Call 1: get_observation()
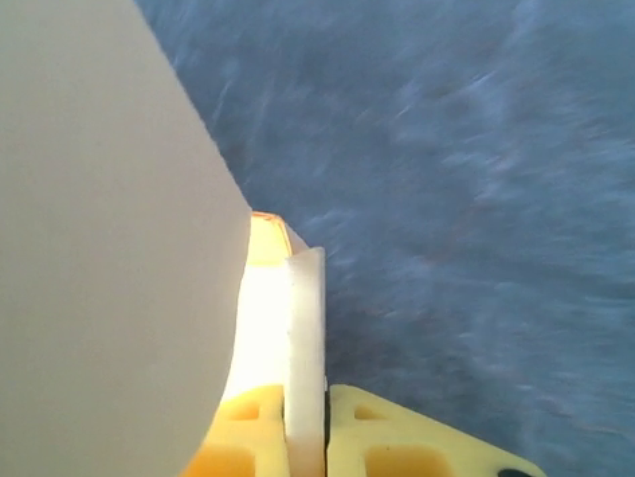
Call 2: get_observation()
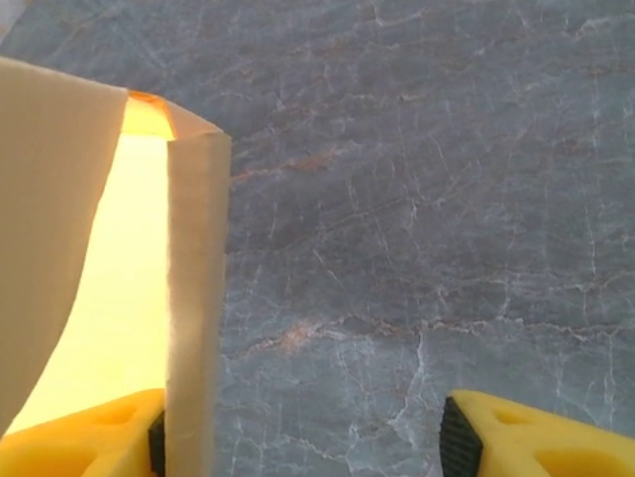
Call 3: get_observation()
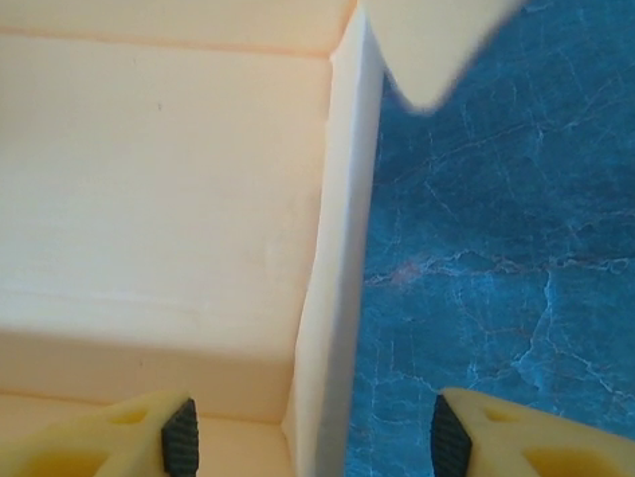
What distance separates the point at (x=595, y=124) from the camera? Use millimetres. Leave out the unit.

213

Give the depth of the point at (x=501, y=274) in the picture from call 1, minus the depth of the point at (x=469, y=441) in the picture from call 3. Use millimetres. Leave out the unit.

65

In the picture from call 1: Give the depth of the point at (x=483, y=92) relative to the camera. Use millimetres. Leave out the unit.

150

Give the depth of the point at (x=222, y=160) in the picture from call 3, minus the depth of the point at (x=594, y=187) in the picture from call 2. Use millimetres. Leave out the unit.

-83

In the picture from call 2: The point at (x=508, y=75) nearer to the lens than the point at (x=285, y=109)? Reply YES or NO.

YES

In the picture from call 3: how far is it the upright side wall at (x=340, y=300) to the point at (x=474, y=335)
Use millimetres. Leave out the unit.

135

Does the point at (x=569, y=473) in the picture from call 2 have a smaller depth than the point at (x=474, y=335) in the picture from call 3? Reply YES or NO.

YES

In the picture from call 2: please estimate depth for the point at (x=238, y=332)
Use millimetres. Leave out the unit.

269

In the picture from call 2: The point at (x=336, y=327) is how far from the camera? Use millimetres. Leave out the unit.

246

